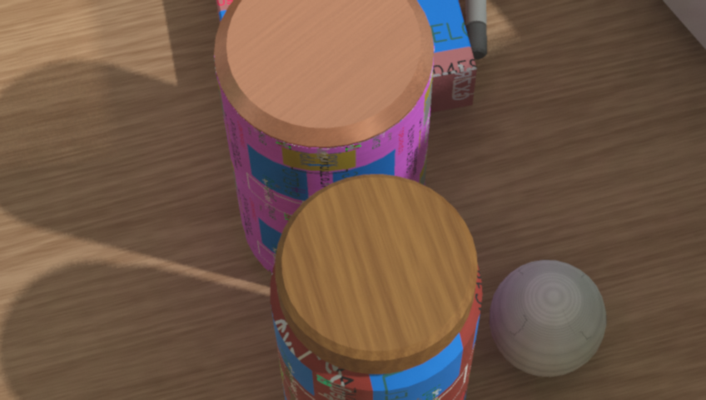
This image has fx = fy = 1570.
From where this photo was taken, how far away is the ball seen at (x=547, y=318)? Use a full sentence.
As far as I can tell, the ball seen at (x=547, y=318) is 0.52 m from the camera.
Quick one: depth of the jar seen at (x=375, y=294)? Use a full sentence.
The jar seen at (x=375, y=294) is at a depth of 0.43 m.
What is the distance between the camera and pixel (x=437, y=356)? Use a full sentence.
The distance between the camera and pixel (x=437, y=356) comes out to 0.44 m.
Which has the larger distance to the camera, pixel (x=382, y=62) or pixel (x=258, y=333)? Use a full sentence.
Seen from the camera, of pixel (x=382, y=62) and pixel (x=258, y=333) the further one is pixel (x=258, y=333).
